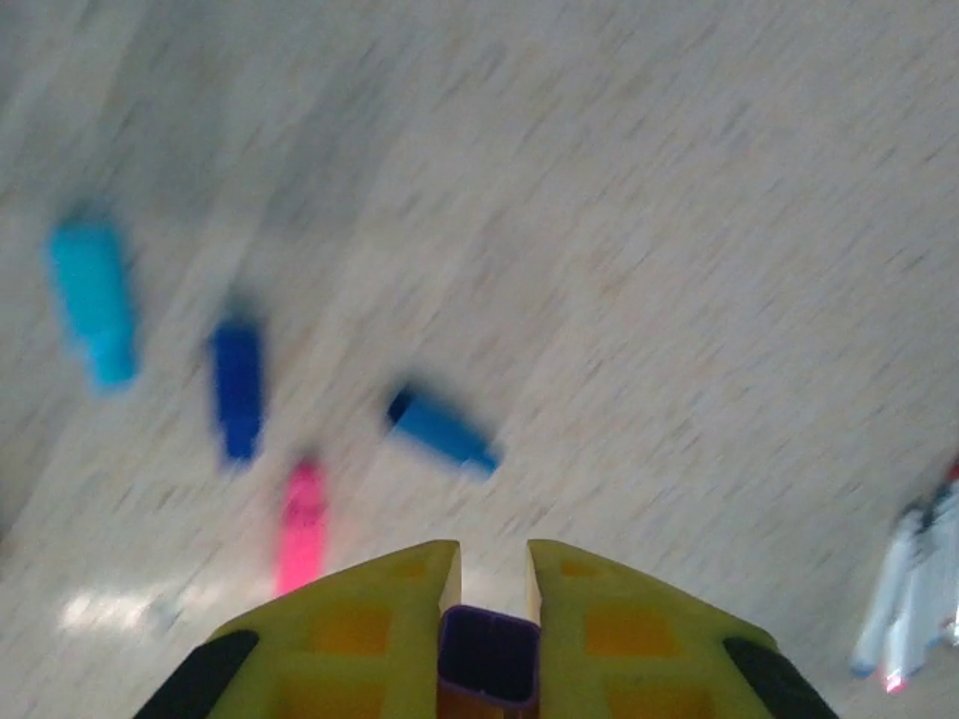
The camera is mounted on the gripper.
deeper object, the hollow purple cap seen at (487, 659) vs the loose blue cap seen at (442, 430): The loose blue cap.
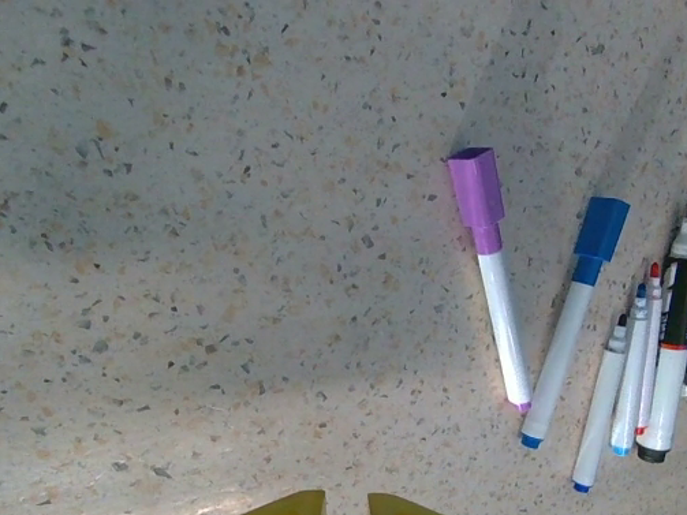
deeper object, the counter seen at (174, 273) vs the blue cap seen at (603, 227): The blue cap.
